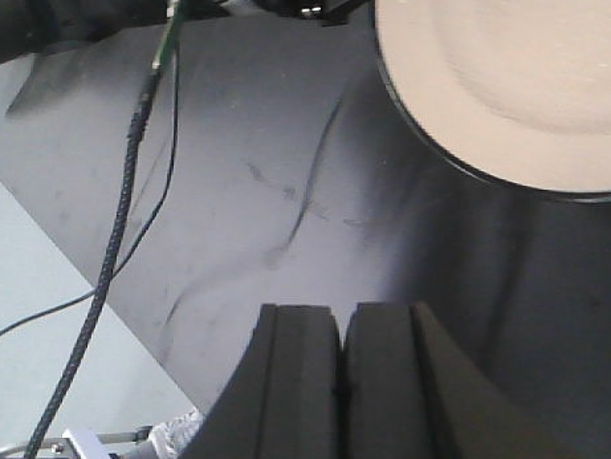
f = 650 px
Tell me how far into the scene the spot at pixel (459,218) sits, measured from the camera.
37.0 cm.

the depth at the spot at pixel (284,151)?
49.2 cm.

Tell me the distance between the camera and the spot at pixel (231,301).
48.6 cm.

